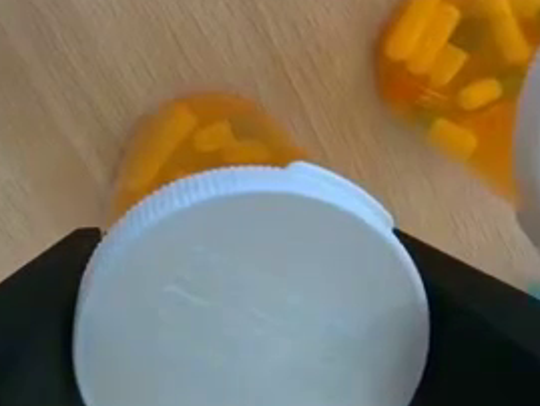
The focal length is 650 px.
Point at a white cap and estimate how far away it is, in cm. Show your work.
Position in the image: (251, 316)
Opposite edges: (75, 328), (426, 328)
Apparent size = 426 - 75 = 351 px
True size ~ 4.4 cm
Depth = focal length * true size / apparent size = 650 * 4.4 / 351 = 8.1 cm
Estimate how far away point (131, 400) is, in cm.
8.2
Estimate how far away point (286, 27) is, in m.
0.14
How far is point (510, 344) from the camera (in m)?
0.07
